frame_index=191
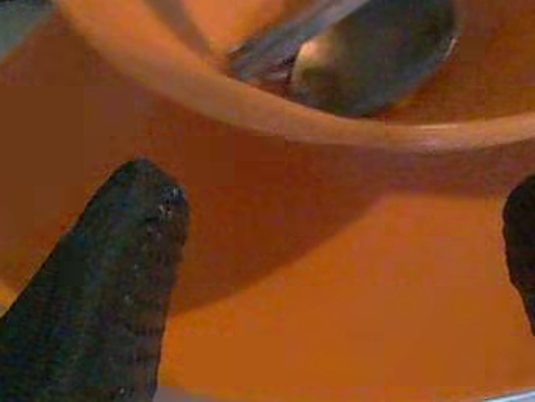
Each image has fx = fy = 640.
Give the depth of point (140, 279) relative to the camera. 3 in
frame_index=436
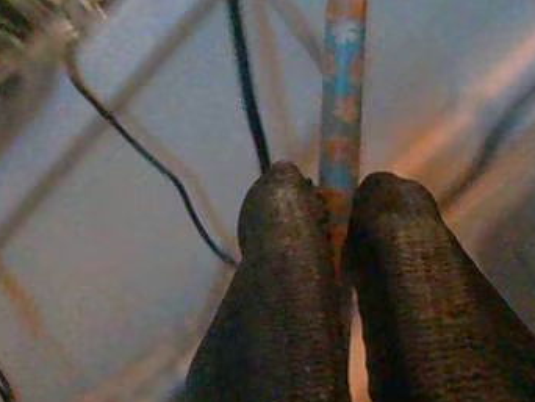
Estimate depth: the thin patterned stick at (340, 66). 4 in
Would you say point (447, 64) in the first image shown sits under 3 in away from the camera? no
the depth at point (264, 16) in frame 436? 15 in
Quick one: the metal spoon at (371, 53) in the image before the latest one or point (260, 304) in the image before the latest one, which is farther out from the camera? the metal spoon at (371, 53) in the image before the latest one
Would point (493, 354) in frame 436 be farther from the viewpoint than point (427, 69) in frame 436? no
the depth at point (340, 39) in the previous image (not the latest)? 8 in
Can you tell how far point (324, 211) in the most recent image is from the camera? 4 in
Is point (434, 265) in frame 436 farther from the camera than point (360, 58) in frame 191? no
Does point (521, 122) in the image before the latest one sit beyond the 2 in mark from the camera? yes
